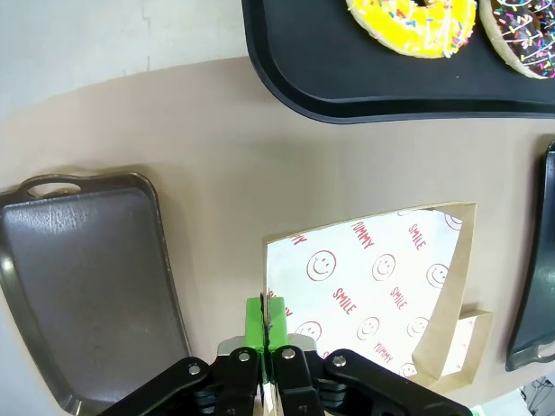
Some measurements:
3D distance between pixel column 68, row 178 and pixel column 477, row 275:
21.2 inches
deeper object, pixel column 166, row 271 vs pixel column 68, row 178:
pixel column 166, row 271
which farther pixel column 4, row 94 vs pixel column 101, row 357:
pixel column 101, row 357
